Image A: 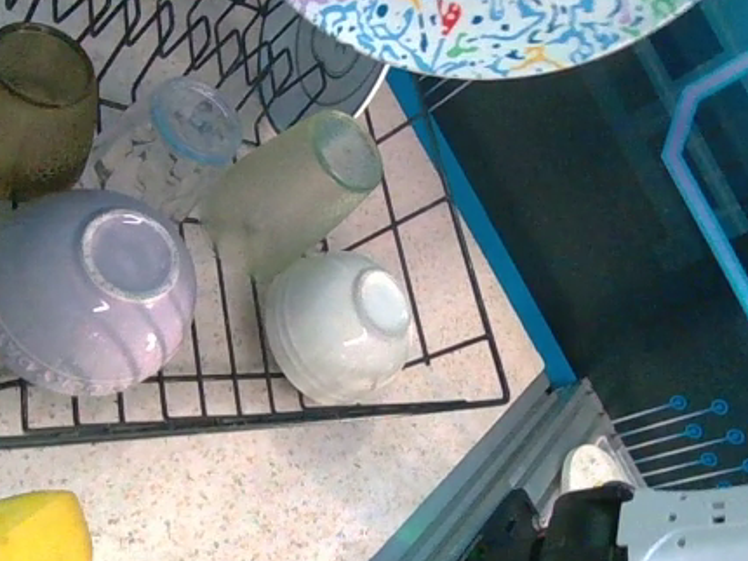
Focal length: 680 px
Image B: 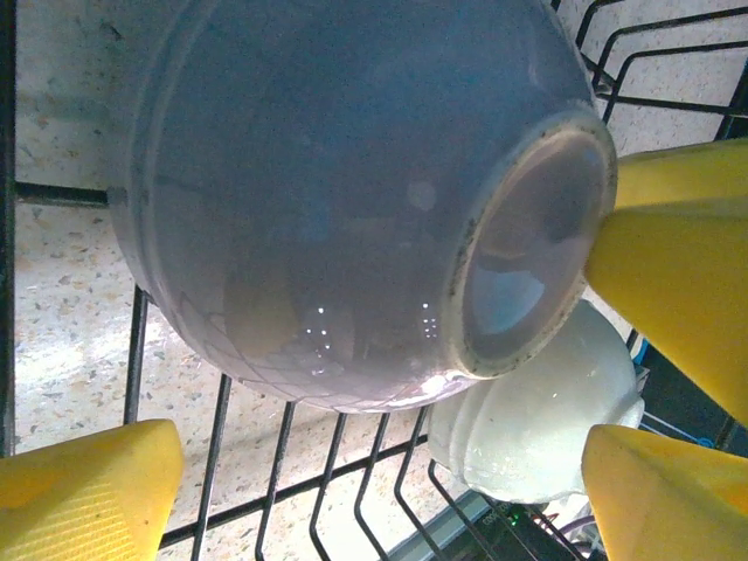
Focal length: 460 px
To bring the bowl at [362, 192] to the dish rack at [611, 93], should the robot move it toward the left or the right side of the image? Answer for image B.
right
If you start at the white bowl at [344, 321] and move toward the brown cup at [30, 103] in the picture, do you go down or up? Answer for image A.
up
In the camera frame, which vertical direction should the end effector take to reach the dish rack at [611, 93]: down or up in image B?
up
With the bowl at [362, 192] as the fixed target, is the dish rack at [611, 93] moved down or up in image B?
down
